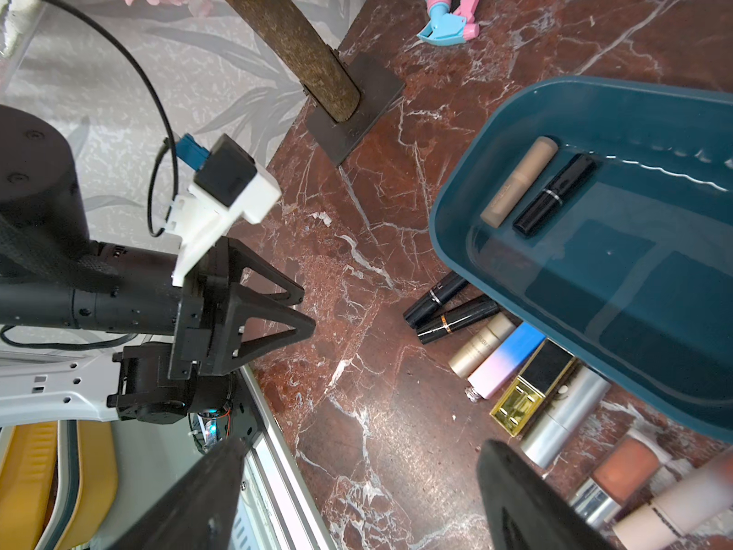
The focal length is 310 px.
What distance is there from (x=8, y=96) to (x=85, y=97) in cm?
8.4

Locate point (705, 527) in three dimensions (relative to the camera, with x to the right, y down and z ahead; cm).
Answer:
(20.4, 14.1, 19.1)

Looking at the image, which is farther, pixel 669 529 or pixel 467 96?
pixel 467 96

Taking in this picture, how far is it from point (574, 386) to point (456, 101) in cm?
31.5

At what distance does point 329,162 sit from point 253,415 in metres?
0.364

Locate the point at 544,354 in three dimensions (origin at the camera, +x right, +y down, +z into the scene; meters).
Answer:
(0.136, 0.057, 0.242)

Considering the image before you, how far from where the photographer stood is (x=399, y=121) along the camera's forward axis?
1.399ft

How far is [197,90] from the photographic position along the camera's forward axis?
531 millimetres

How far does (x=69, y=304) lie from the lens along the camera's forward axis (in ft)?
0.593

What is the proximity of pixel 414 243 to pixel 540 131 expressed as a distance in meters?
0.154

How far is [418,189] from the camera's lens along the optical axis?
1.240ft

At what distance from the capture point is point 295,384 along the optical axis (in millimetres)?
403

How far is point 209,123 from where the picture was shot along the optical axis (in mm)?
565

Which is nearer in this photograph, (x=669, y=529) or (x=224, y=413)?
(x=669, y=529)

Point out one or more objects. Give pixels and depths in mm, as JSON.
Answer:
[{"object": "beige lipstick", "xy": [519, 181], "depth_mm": 291}, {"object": "black lipstick", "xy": [553, 194], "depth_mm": 271}, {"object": "dark base plate", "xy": [374, 90], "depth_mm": 468}]

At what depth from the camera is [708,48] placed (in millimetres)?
257

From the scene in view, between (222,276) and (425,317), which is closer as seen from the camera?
(222,276)

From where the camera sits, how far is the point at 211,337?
0.208 metres
